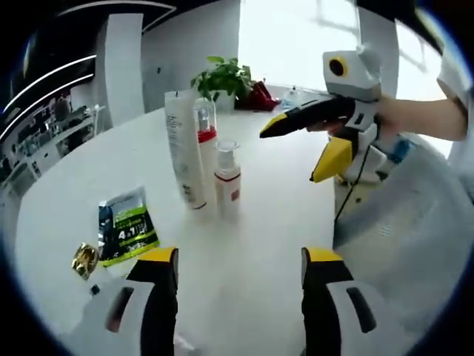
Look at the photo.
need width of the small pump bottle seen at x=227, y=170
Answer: Approximately 0.032 m
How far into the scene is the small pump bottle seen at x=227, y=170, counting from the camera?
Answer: Approximately 0.190 m
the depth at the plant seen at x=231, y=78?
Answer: Approximately 0.742 m
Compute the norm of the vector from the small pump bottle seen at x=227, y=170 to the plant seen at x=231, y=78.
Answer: Approximately 0.774 m
